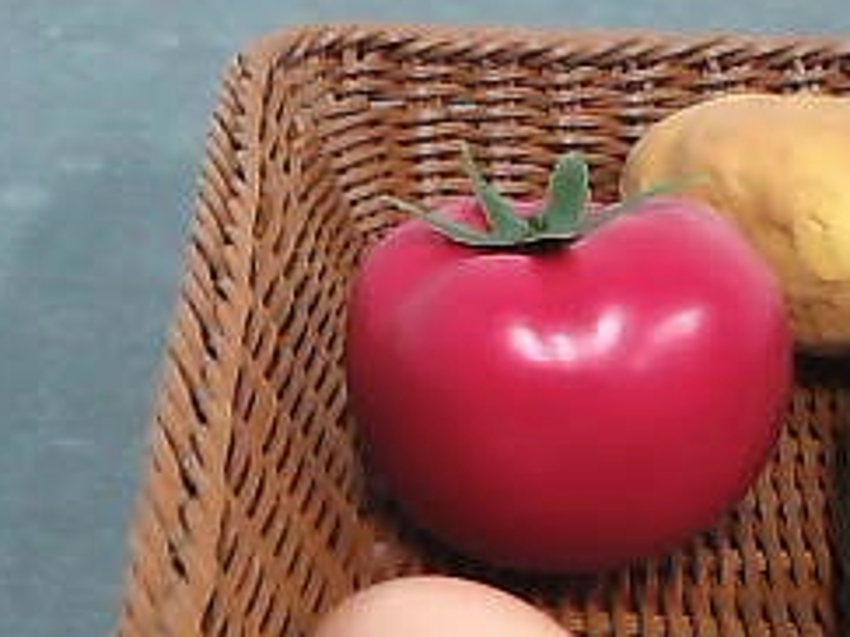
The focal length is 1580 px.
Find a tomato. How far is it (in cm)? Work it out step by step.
Pixel: (564, 383)
Endpoints: (364, 446), (779, 296)
Apparent span = sqrt((779 - 364)^2 + (446 - 296)^2) = 441 px
Actual span: about 8.5 cm
Depth = focal length * actual span / apparent span = 1580 * 8.5 / 441 = 30.5 cm
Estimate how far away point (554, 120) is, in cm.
42.8
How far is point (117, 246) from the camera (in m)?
0.454
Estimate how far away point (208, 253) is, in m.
0.321
